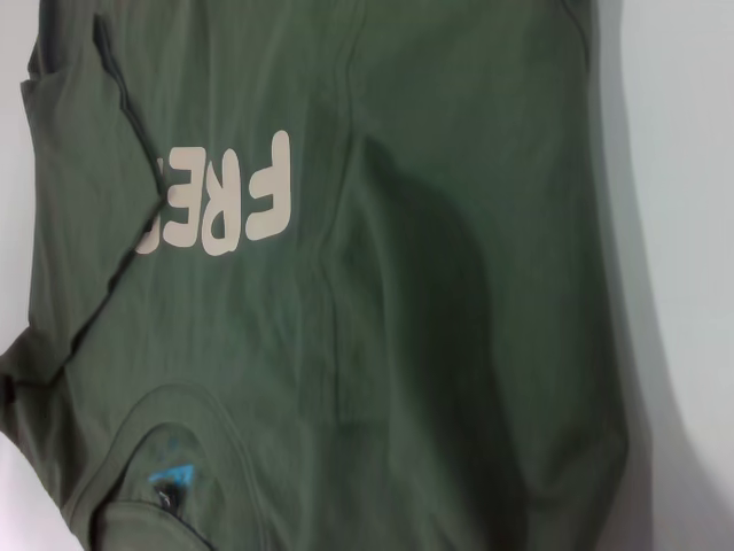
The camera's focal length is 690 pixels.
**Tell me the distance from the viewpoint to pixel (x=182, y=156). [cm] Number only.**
38.3

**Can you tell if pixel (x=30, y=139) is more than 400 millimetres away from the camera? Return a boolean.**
True

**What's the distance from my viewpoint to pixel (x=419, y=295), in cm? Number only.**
24.2

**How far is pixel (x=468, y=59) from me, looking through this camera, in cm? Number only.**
23.8

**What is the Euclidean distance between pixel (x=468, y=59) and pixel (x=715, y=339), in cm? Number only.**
11.9

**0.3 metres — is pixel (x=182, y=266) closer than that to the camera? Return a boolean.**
False

